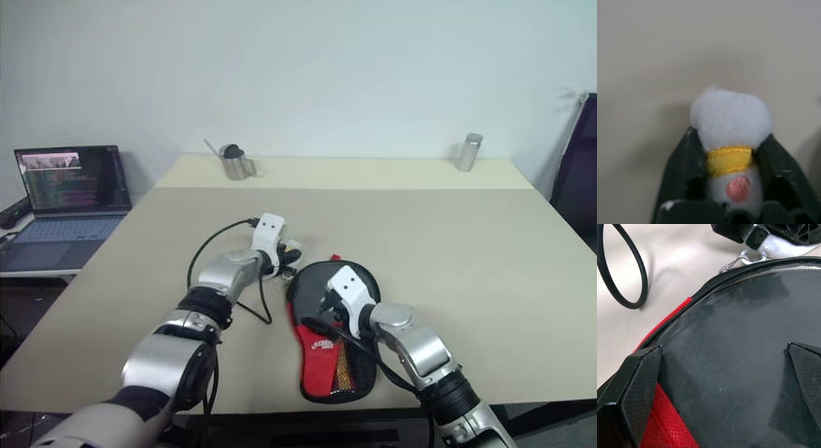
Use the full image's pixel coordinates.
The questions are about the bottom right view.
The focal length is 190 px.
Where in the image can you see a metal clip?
[729,267]

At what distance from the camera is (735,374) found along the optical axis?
9.9 cm

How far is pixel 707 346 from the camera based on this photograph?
0.107 m

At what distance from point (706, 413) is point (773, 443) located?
0.099 feet

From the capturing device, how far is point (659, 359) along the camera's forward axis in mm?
94

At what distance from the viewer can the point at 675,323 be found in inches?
4.44

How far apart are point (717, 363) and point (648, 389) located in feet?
0.124

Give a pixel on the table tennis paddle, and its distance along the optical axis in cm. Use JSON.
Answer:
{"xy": [756, 348], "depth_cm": 10.6}

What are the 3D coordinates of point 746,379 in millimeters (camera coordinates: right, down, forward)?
(19, 22, 98)

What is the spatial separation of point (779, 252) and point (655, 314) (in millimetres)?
100

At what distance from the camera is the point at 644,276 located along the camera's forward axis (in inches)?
5.86

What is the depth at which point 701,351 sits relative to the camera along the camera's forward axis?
0.105 metres

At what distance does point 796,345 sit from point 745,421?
0.043m

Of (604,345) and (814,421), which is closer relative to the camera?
(814,421)

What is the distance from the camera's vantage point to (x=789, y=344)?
0.103 m

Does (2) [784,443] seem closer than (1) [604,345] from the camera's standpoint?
Yes

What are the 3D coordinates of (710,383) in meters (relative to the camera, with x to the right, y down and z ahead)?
(0.001, 0.024, 0.096)

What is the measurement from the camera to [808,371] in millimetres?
82
